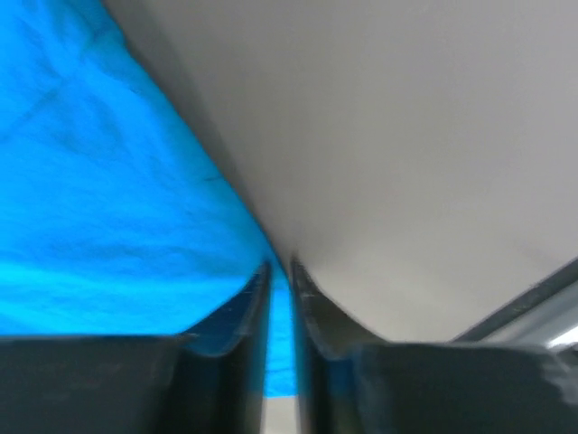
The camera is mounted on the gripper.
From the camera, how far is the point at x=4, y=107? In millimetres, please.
Depth: 106 millimetres.
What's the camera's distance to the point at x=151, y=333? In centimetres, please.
Roughly 17.2 centimetres.
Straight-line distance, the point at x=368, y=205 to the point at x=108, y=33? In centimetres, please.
roughly 9.8 centimetres
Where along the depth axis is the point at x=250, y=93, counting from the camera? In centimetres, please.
10.9 centimetres, roughly.
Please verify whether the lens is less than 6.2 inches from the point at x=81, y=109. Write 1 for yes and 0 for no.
1
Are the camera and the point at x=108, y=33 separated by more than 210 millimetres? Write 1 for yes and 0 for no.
0
